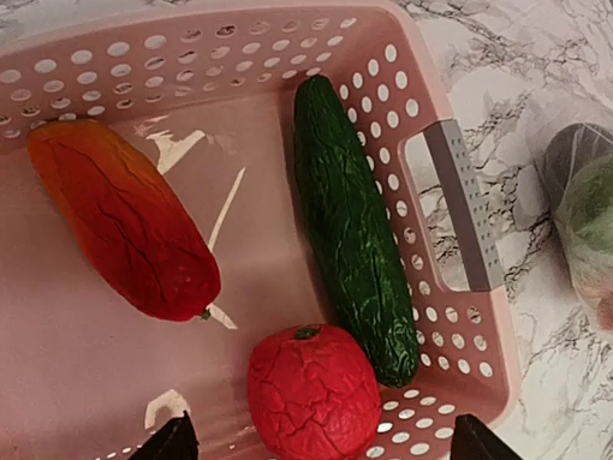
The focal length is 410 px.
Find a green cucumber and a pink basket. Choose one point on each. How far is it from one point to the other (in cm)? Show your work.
Green cucumber: at (341, 203), depth ≈ 19.8 cm
Pink basket: at (48, 370), depth ≈ 16.5 cm
Offset across the image ≈ 16.9 cm
Depth offset = 19.8 - 16.5 = 3.3 cm
Total distance = √(offset across the image² + depth offset²) = √(16.9² + 3.3²) = 17.2 cm
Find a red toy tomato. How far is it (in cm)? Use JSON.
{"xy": [313, 386], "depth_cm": 15.5}
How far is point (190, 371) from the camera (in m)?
0.193
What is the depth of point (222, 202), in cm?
20.9
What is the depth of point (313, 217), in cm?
20.7
